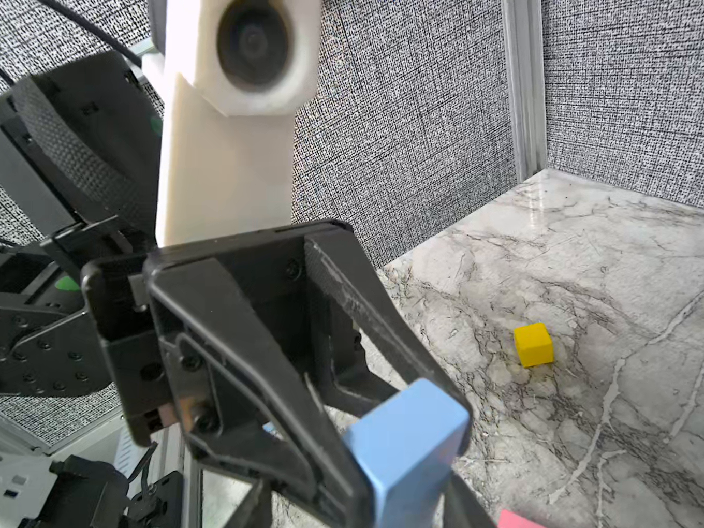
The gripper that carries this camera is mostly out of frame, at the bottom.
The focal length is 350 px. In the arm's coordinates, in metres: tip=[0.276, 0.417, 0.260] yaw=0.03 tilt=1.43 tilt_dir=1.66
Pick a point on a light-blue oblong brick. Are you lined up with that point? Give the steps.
Light-blue oblong brick: pixel (410, 451)
Going straight down, the gripper lands at: (360, 499)
Gap right in the picture ≈ 0.019 m
Gap up in the picture ≈ -0.001 m
Picture right, in the arm's axes = (cos(yaw), sin(yaw)) = (cos(0.03), sin(0.03)) = (1.000, 0.030)
Picture up, in the arm's axes = (-sin(yaw), cos(yaw)) = (-0.030, 1.000)
Move = gap right · picture right + gap up · picture up = 0.019 · (1.000, 0.030) + (-0.001) · (-0.030, 1.000) = (0.019, 0.000) m
New position = tip + move = (0.276, 0.417) + (0.019, 0.000) = (0.295, 0.417) m
Distance to move = √(0.019² + 0.000²) = 0.019 m
Lined up (within 0.02 m)? 0.019 < 0.02, so yes
